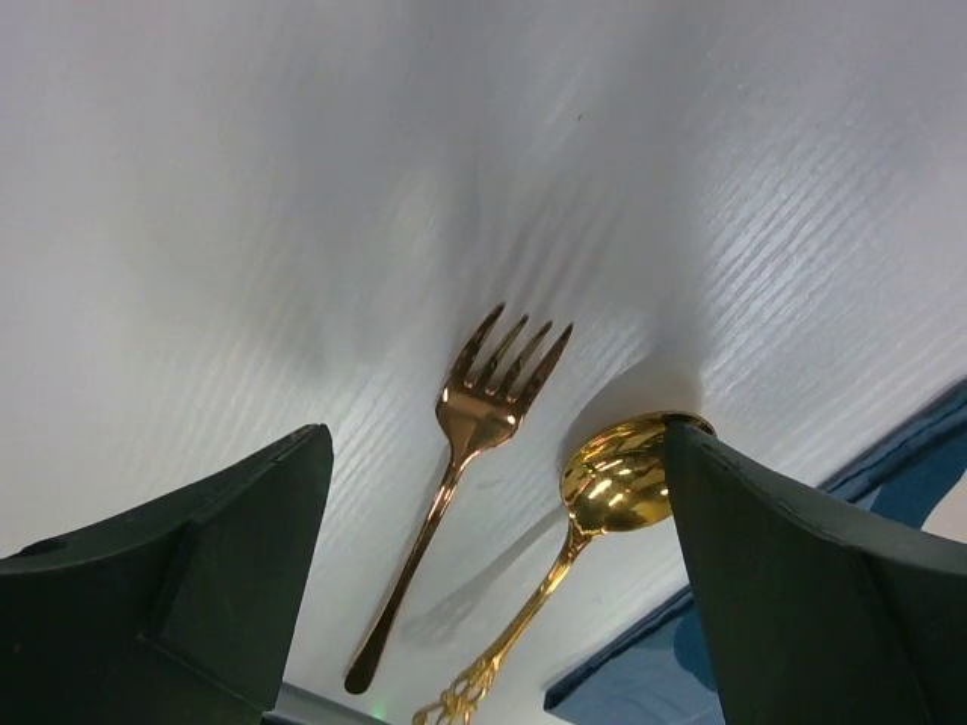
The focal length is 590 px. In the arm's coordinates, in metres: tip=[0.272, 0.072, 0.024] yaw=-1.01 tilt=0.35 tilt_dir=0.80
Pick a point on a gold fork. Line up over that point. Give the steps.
Gold fork: pixel (481, 411)
Where the gripper would land: (499, 410)
Error right in the picture: about -0.004 m
Error up in the picture: about -0.001 m
Picture right, in the arm's axes = (cos(yaw), sin(yaw)) = (cos(-1.01), sin(-1.01)) = (0.532, -0.847)
Picture up, in the arm's axes = (-sin(yaw), cos(yaw)) = (0.847, 0.532)
Move = error right * picture right + error up * picture up = -0.004 * (0.532, -0.847) + (-0.001) * (0.847, 0.532) = (-0.003, 0.003) m
Target = tip + move = (0.272, 0.072) + (-0.003, 0.003) = (0.269, 0.075) m
Distance to move = sqrt((-0.003)^2 + 0.003^2) = 0.004 m
Already lined up (within 0.02 m)? 0.004 < 0.02, so yes
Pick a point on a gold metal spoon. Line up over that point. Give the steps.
Gold metal spoon: pixel (612, 482)
Where the gripper would land: (499, 410)
Error right in the picture: about 0.032 m
Error up in the picture: about -0.019 m
Picture right, in the arm's axes = (cos(yaw), sin(yaw)) = (cos(-1.01), sin(-1.01)) = (0.532, -0.847)
Picture up, in the arm's axes = (-sin(yaw), cos(yaw)) = (0.847, 0.532)
Move = error right * picture right + error up * picture up = 0.032 * (0.532, -0.847) + (-0.019) * (0.847, 0.532) = (0.001, -0.037) m
Target = tip + move = (0.272, 0.072) + (0.001, -0.037) = (0.273, 0.035) m
Distance to move = sqrt(0.001^2 + (-0.037)^2) = 0.037 m
Already lined up (within 0.02 m)? 0.037 >= 0.02, so no
